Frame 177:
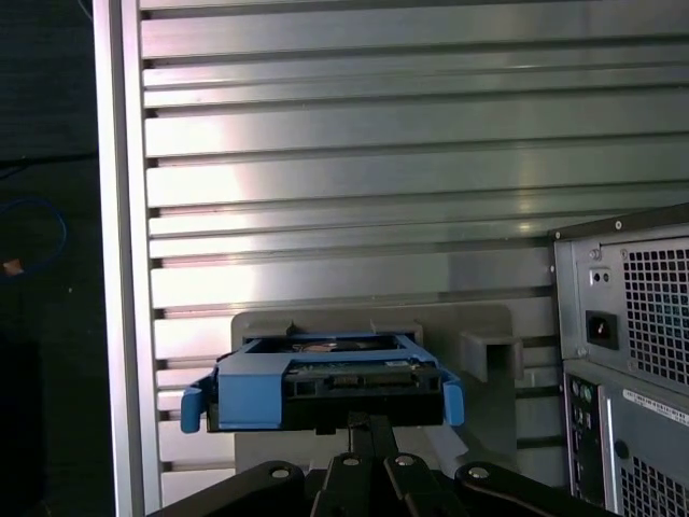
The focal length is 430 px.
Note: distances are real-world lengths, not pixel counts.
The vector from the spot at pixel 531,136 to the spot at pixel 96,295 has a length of 1.169 m.
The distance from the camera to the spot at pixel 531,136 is 0.339 m.
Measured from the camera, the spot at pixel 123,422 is 0.329 m away.
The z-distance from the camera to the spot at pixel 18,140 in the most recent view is 1.161 m.
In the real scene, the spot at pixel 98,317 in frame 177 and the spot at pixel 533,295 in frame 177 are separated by 1.154 m, point to point.
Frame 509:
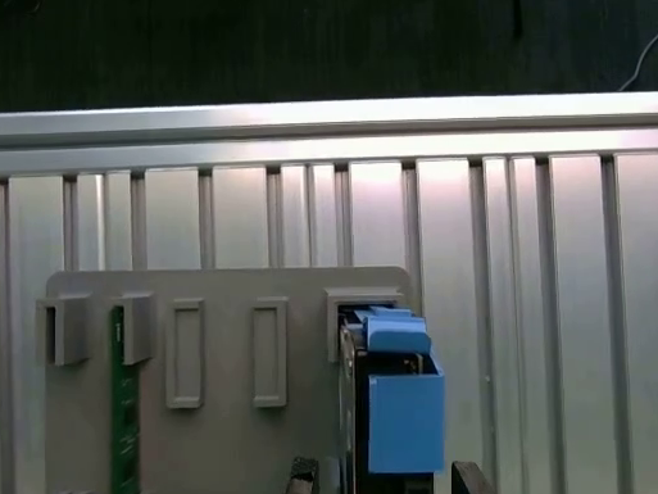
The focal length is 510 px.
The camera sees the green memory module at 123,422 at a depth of 0.268 m.
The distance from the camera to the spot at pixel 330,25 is 1.147 m.
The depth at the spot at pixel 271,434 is 0.282 m.
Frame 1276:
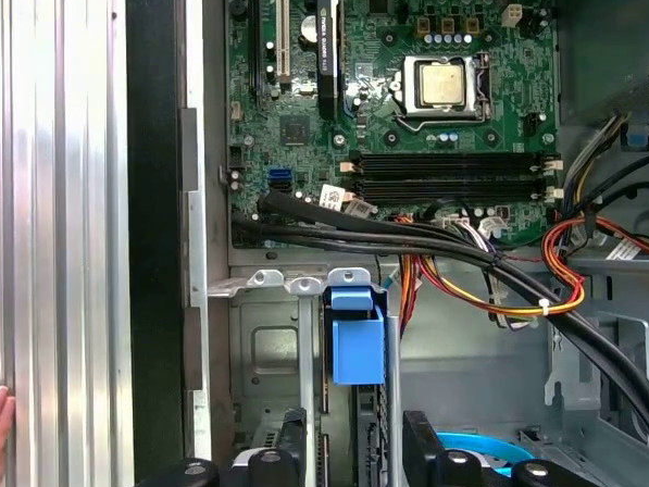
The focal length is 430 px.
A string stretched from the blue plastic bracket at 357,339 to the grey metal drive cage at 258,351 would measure 0.169 m.
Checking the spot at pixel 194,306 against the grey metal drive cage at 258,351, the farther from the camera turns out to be the grey metal drive cage at 258,351.
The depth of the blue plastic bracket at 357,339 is 0.174 m.
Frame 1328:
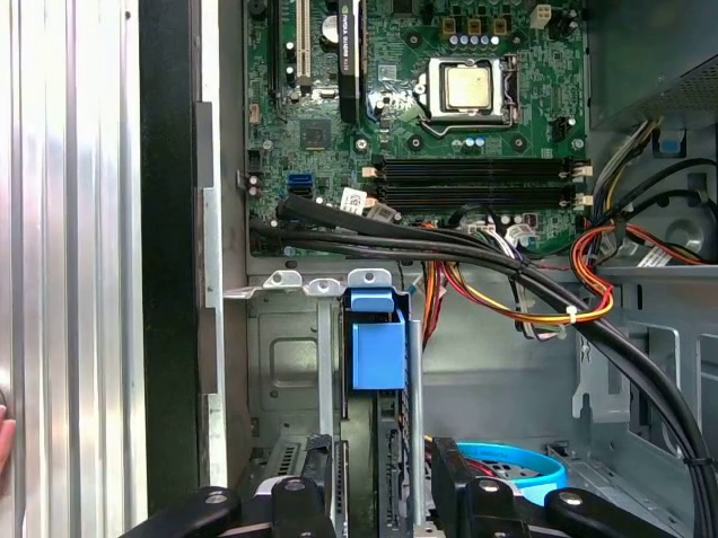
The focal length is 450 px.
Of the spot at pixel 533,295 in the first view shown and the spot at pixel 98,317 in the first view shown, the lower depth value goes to the spot at pixel 533,295 in the first view shown.
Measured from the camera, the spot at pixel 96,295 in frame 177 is 1.146 m away.
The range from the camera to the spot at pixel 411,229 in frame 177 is 0.336 m.
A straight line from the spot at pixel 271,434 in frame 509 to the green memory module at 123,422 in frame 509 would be 0.078 m long.
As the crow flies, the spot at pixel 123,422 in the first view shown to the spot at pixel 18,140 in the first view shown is 1.198 m.
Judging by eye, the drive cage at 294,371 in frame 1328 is 0.327 m from the camera.
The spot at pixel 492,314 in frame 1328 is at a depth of 0.337 m.
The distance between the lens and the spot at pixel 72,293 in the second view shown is 0.290 m.
